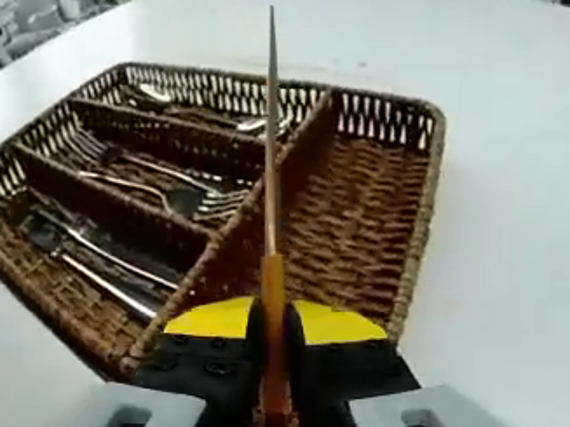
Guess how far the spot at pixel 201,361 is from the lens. 83 mm
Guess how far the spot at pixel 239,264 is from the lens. 211 mm
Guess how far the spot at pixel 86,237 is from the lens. 249 mm
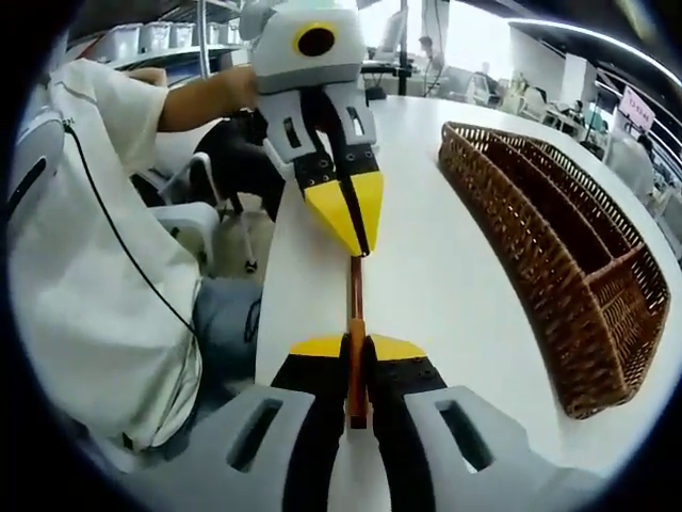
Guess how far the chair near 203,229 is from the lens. 400 mm
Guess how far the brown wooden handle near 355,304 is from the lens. 135 mm
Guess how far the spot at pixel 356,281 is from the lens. 146 mm
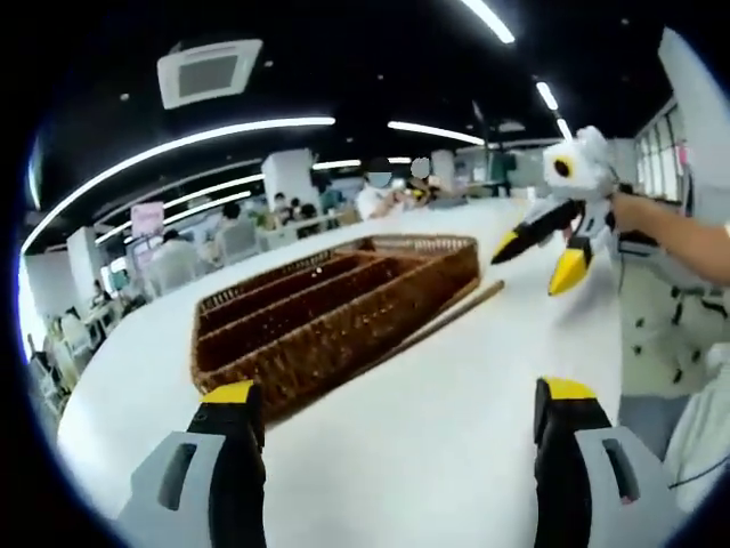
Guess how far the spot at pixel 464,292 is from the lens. 271 mm
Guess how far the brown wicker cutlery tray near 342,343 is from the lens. 180 mm
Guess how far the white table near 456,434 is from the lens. 112 mm
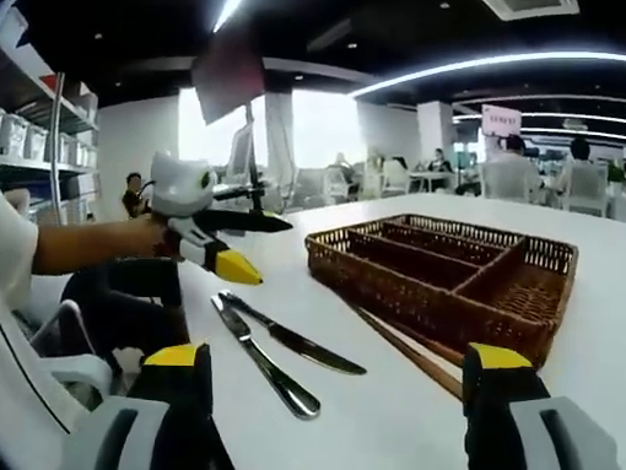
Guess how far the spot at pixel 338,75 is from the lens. 4252 mm
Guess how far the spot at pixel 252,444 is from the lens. 119 mm
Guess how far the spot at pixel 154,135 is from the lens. 3676 mm
